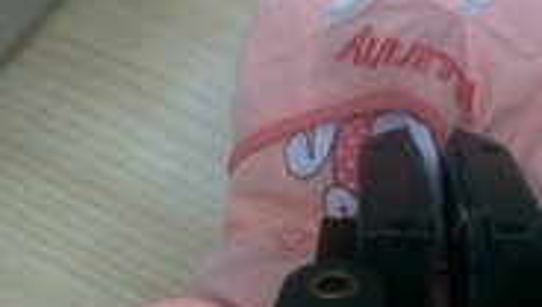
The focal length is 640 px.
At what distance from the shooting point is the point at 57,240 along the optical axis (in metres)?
0.238

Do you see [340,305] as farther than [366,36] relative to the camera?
No

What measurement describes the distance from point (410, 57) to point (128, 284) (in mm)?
143

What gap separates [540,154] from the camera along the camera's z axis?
116 millimetres

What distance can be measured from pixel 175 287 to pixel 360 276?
16.1 cm

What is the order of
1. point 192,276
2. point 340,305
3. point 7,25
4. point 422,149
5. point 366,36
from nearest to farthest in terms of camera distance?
point 340,305
point 422,149
point 366,36
point 192,276
point 7,25

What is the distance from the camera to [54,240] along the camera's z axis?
9.37 inches

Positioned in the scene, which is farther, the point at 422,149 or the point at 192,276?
the point at 192,276

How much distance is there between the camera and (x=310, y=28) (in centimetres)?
14.9

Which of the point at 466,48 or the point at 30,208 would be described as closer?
the point at 466,48

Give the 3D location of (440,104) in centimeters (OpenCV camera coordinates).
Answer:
(3.2, -0.9, 11.9)

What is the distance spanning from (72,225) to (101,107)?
0.048 metres

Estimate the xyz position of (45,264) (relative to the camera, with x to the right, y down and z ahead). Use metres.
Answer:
(-0.077, 0.038, 0.234)

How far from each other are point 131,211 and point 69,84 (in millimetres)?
62

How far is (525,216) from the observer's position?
0.251 ft

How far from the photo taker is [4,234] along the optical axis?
241 mm

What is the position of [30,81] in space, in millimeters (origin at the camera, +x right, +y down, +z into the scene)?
(-93, -29, 269)

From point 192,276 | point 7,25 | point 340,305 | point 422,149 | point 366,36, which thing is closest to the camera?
point 340,305

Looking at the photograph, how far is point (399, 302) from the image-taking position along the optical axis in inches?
3.05

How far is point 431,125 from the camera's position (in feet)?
0.383

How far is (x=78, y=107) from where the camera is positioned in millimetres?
261

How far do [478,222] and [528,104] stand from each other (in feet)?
0.181

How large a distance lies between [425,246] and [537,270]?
0.045ft
